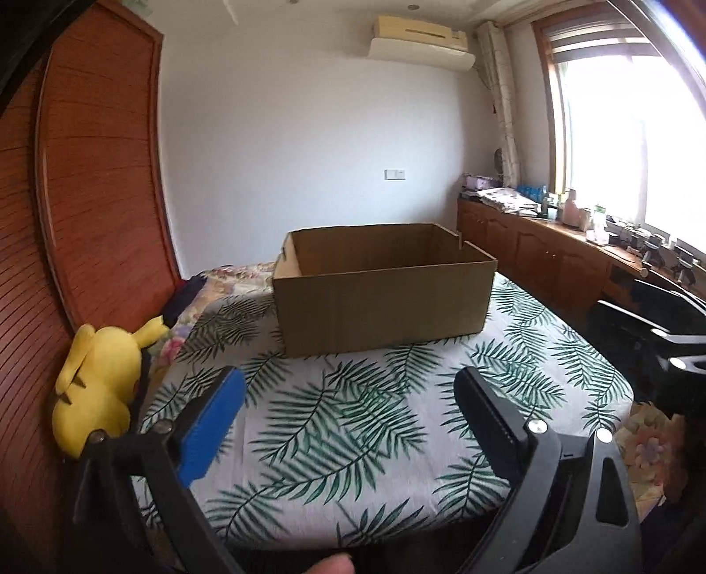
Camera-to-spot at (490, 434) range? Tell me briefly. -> Close to 7.5 centimetres.
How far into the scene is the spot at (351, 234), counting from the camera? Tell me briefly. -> 53.4 centimetres or so.
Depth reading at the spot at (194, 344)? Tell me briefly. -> Somewhere near 39.7 centimetres.
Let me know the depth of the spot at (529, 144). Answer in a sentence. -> The depth is 153.8 centimetres.
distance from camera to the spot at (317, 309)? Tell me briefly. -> 33.5 centimetres, roughly.
